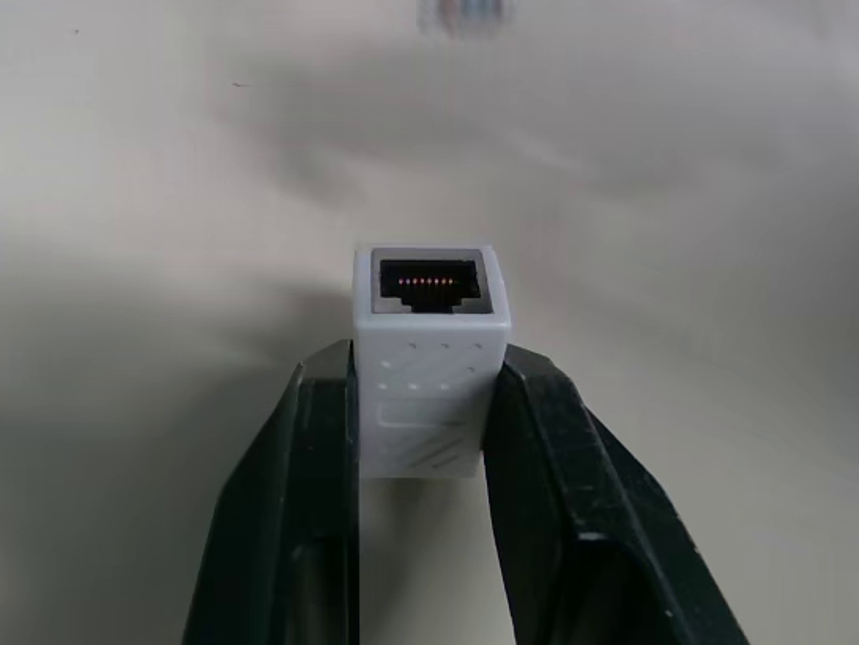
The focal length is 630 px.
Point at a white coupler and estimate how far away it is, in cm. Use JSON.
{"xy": [429, 328], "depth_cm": 8.1}
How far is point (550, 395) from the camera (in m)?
0.08
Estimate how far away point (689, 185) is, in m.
0.14
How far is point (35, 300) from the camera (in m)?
0.11
